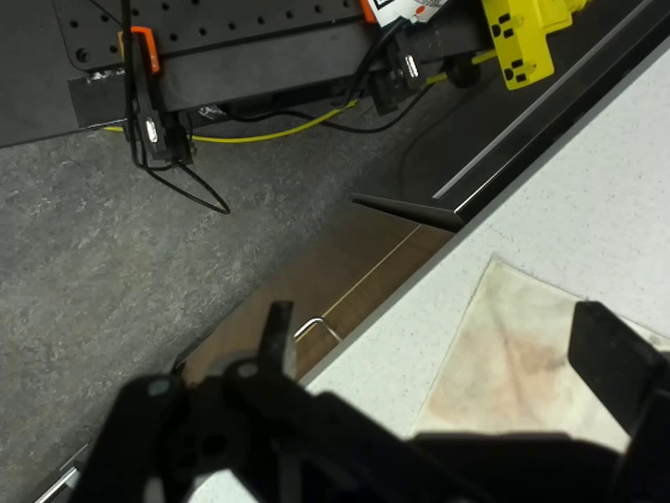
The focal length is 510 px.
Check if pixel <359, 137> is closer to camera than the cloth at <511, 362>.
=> no
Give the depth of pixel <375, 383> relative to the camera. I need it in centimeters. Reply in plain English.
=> The camera is separated from pixel <375, 383> by 49.3 centimeters.
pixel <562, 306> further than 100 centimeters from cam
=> no
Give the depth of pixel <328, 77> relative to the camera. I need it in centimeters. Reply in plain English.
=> The camera sees pixel <328, 77> at a depth of 46.1 centimeters.
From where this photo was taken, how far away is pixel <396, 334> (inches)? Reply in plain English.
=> Seen from the camera, pixel <396, 334> lies at a depth of 19.2 inches.
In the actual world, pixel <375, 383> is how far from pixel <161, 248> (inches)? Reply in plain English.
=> The estimated distance from pixel <161, 248> to pixel <375, 383> is 39.8 inches.
